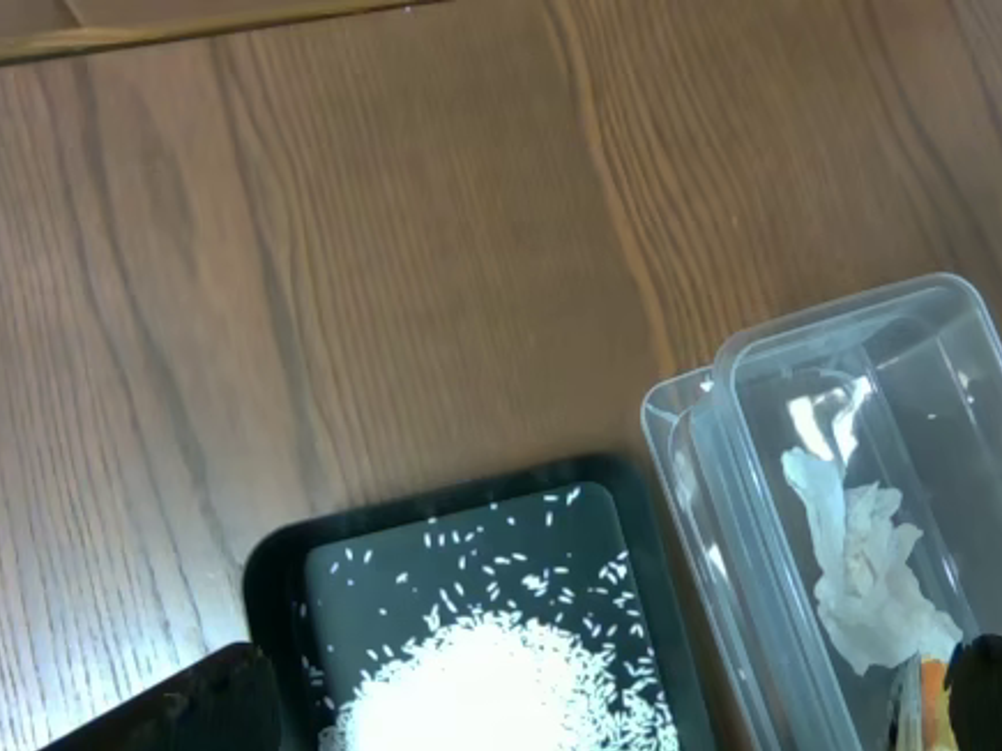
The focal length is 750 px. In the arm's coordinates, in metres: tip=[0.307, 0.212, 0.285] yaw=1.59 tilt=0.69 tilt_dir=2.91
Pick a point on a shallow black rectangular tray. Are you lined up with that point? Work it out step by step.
Shallow black rectangular tray: at (277, 595)
Spot straight below the gripper: (486, 598)
Error right in the picture ≈ -0.100 m
Error up in the picture ≈ 0.001 m
Picture right, in the arm's axes = (cos(yaw), sin(yaw)) = (cos(1.59), sin(1.59)) = (-0.019, 1.000)
Picture up, in the arm's axes = (-sin(yaw), cos(yaw)) = (-1.000, -0.019)
Move = error right × picture right + error up × picture up = -0.100 × (-0.019, 1.000) + 0.001 × (-1.000, -0.019) = (0.001, -0.100) m
Goal = tip + move = (0.307, 0.212) + (0.001, -0.100) = (0.308, 0.112) m
Length of the move = √(0.001² + (-0.100)²) = 0.100 m
Lined up (within 0.02 m)? 0.100 ≥ 0.02, so no
